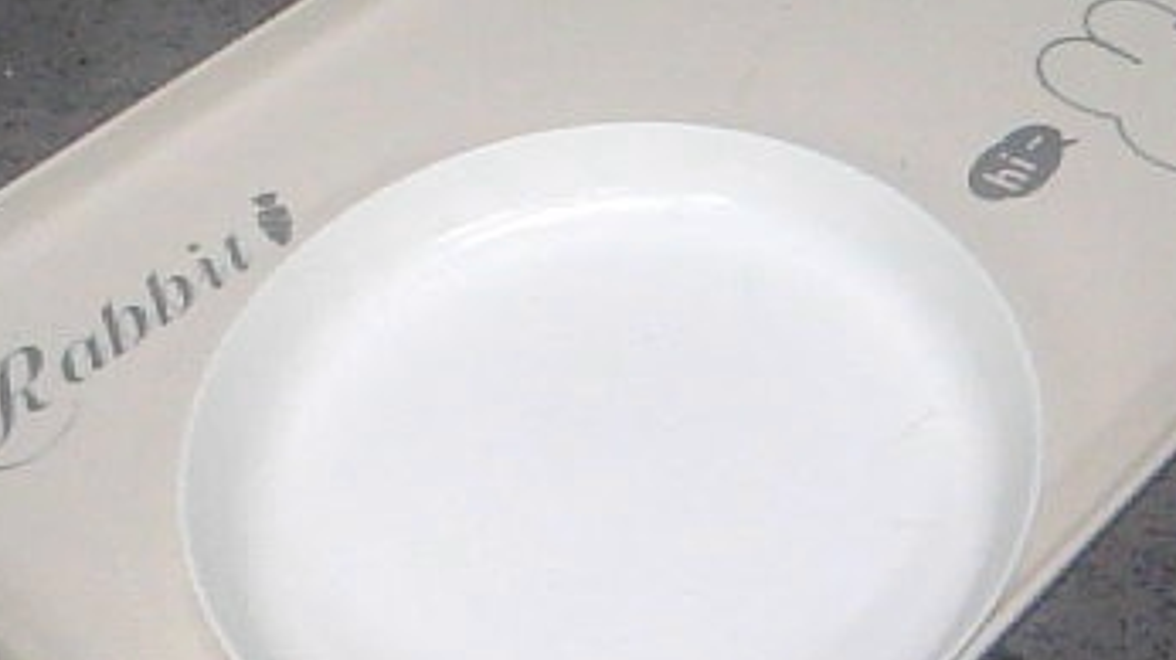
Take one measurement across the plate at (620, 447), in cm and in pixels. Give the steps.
Real span ≈ 18.2 cm
Edges: (185, 467), (1041, 467)
Span in the image = 1041 - 185 = 856 px
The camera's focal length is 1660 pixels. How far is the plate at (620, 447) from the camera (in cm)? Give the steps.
Depth = focal length * real span / span in the image = 1660 * 18.2 / 856 = 35.3 cm
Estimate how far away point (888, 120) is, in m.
0.438
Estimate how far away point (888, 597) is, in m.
0.344
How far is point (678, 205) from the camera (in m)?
0.415
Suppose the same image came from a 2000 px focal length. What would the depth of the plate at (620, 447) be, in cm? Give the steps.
Depth = focal length * real span / span in the image = 2000 * 18.2 / 856 = 42.5 cm
